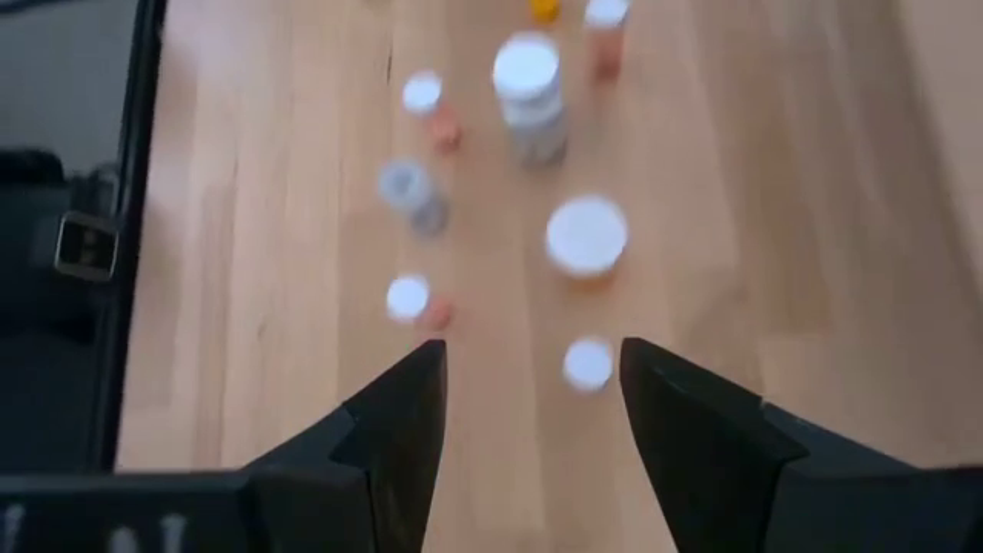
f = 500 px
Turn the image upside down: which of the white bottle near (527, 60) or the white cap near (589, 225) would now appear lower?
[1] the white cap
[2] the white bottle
[2] the white bottle
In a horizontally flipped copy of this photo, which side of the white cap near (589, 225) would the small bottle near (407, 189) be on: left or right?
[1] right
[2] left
[1] right
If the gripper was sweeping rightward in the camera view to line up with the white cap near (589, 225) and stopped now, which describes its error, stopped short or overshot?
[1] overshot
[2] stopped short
[2] stopped short
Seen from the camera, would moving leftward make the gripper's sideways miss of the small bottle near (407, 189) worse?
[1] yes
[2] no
[2] no
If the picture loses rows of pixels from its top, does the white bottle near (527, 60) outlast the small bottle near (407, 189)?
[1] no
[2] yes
[1] no
